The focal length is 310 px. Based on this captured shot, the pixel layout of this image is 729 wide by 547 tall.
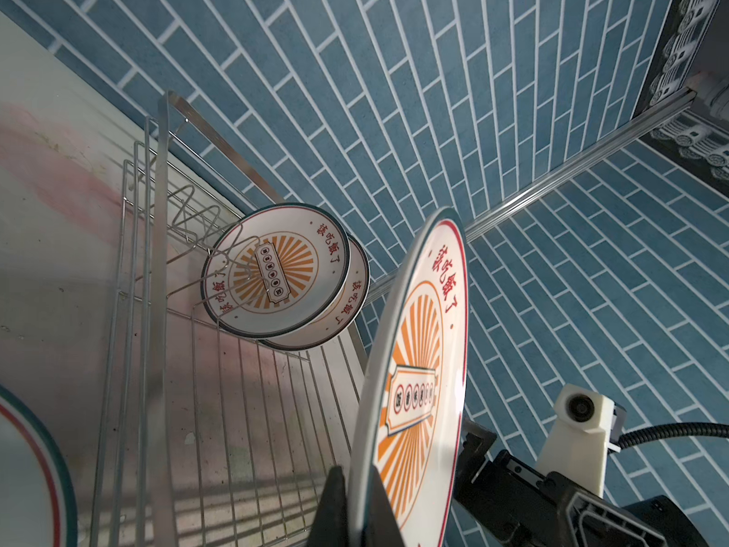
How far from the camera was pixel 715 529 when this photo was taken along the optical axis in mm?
505

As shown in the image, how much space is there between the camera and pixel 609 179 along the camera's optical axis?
82.0 cm

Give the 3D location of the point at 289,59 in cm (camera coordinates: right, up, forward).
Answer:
(-11.2, 28.8, 47.2)

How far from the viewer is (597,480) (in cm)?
22.8

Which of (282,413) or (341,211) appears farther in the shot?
(341,211)

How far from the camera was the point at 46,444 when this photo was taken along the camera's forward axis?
6.26 inches

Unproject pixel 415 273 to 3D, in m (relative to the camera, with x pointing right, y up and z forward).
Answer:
(0.016, -0.001, 0.097)

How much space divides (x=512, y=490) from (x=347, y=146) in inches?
21.60

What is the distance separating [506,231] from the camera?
2.891ft

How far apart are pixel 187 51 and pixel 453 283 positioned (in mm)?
469

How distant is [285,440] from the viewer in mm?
370

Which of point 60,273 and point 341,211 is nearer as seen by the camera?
point 60,273

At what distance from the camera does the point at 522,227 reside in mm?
865

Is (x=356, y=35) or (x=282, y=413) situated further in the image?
(x=356, y=35)

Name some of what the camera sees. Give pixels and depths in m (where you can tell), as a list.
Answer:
- dish rack (161, 237)
- orange-sunburst plate (414, 380): 0.139 m

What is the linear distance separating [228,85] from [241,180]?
5.86 inches

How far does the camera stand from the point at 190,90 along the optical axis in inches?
17.92

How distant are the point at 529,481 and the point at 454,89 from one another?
23.07 inches
